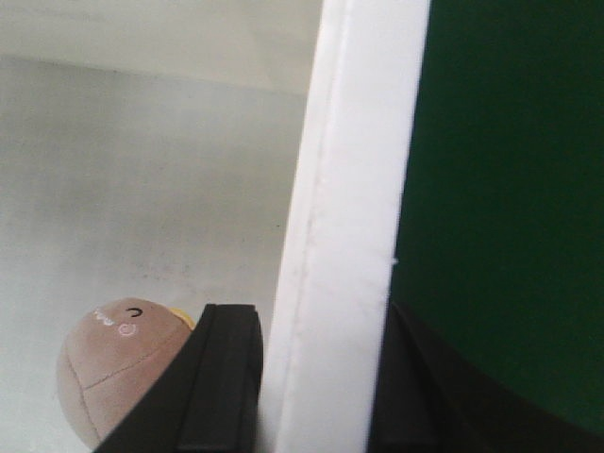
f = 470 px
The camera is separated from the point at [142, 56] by 0.302 meters.
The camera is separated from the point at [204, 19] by 0.245 meters.
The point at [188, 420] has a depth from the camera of 0.075 meters.
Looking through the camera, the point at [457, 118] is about 0.372 meters away.
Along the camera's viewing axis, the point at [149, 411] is 0.078 meters out.
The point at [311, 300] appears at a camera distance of 0.090 meters.
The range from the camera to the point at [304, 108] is 0.345 meters.
